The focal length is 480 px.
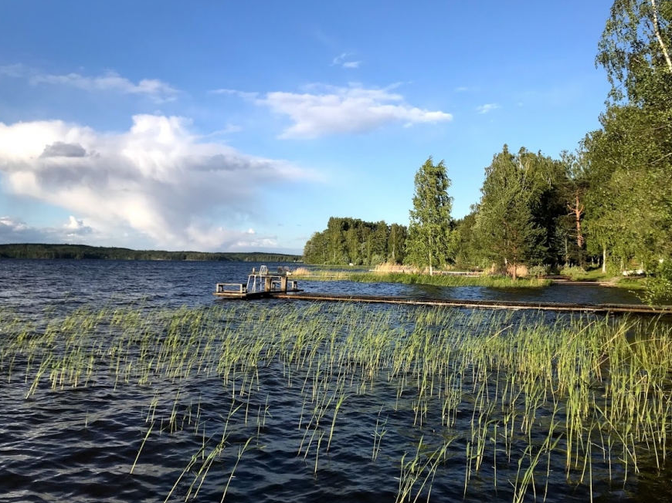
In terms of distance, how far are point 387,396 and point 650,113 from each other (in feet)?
47.8

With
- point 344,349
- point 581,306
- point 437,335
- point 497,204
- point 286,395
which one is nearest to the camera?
point 286,395

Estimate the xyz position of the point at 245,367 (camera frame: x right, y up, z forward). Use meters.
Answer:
(-2.84, -3.63, 14.93)

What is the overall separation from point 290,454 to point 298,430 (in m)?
1.14

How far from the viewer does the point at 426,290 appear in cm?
5039

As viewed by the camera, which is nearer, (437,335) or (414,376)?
(414,376)

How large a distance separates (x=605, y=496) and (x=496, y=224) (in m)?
54.9

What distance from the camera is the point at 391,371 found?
48.7 ft

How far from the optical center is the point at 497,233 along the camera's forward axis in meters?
59.6

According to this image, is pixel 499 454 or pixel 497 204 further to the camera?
pixel 497 204

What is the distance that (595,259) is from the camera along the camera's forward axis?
7747 centimetres

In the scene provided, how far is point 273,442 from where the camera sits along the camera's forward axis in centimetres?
925

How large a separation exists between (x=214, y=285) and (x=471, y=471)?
5703 cm

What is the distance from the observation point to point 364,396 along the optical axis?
12.2m

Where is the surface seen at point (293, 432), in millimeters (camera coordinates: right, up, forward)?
(-866, -3685, 9809)

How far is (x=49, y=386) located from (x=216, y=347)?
6.27 metres

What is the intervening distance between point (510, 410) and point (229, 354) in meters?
8.85

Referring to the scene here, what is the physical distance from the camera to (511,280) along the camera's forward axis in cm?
5473

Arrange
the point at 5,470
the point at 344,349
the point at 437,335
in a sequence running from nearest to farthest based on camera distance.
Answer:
the point at 5,470 < the point at 344,349 < the point at 437,335

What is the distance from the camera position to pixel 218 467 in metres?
8.18

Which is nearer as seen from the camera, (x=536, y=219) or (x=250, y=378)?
(x=250, y=378)

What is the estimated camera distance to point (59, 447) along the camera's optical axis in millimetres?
8893

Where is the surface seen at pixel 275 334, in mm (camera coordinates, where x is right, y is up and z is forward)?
(-2607, -3546, 20458)
